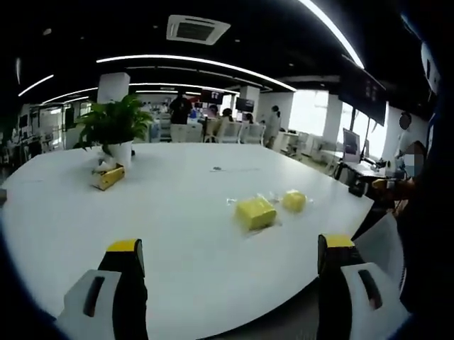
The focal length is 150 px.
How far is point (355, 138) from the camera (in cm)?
85.5
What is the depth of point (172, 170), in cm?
62.3
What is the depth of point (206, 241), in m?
0.296
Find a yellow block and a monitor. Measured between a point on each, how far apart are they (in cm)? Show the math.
Yellow block: pixel (256, 212), depth ≈ 35.2 cm
Monitor: pixel (245, 105), depth ≈ 374.2 cm
Gap in the image plane ≈ 184.8 cm
Depth gap = 374.2 − 35.2 = 339.0 cm
Total distance = √(gap in the image plane² + depth gap²) = √(184.8² + 339.0²) = 386.1 cm
